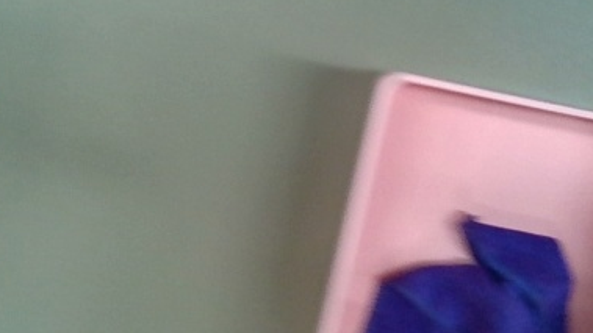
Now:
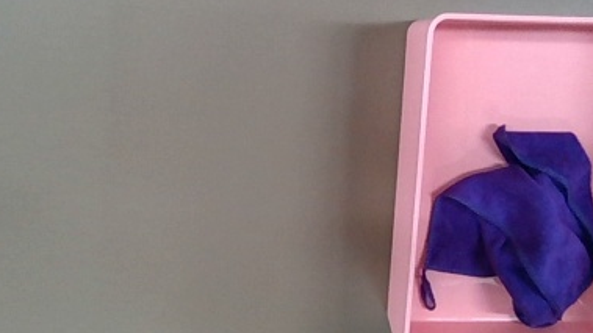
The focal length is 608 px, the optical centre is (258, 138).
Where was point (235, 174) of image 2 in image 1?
[153, 210]
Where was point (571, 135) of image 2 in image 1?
[555, 242]
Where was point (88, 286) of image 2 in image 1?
out of view
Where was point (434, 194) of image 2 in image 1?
[377, 278]
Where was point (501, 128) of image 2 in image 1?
[469, 218]
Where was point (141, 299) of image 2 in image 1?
[28, 328]
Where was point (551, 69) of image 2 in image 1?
[544, 159]
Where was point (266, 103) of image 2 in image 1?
[200, 137]
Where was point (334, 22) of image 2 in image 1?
[292, 57]
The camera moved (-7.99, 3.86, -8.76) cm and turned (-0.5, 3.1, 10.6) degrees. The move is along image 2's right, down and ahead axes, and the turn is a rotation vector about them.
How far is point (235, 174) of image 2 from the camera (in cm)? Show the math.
Match in image 1: (153, 210)
Lens distortion: small
With the camera's turn undone = (153, 210) rotated by (0.5, -3.1, -10.6) degrees = (134, 227)
Parallax in x = 134 - 235 = -101 px
Pixels from centre = 134 - 258 = -124 px
Depth = (focal length * move right - pixels from centre * move ahead) / parallax = (608 * (-7.99) - (-124) * (-8.76)) / (-101) = (-4857.92 - 1086.24) / (-101) = -5944.16 / (-101) = 58.9 cm
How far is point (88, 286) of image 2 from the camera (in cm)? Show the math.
Match in image 1: out of view, so can't triangulate
Depth by eye ≈ 61.0 cm
